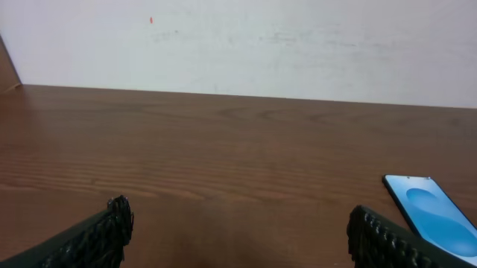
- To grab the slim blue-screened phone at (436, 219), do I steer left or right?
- right
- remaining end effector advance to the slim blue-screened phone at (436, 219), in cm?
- 15.0 centimeters
